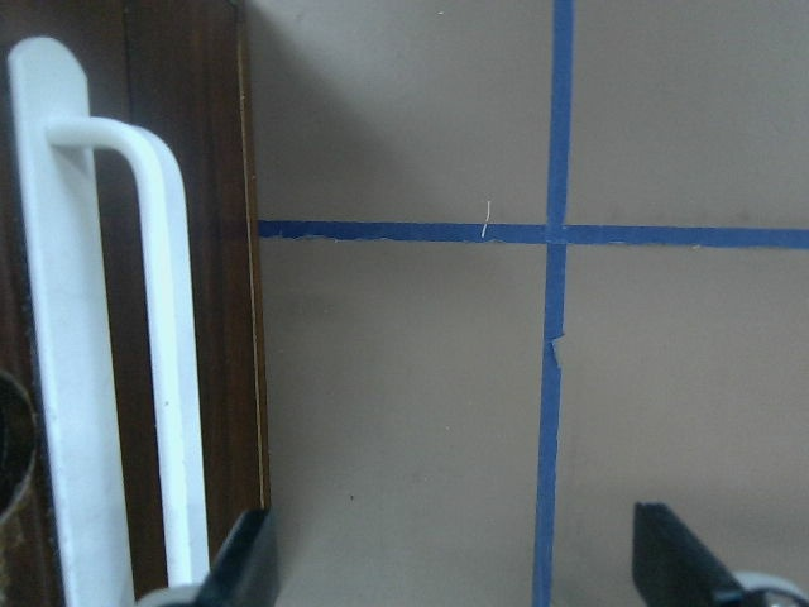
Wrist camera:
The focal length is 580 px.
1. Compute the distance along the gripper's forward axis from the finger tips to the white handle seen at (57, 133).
7mm
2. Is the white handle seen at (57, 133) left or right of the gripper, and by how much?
left by 107mm
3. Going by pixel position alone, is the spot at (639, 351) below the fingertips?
no
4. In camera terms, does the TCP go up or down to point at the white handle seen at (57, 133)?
up
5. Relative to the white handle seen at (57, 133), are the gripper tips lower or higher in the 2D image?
lower
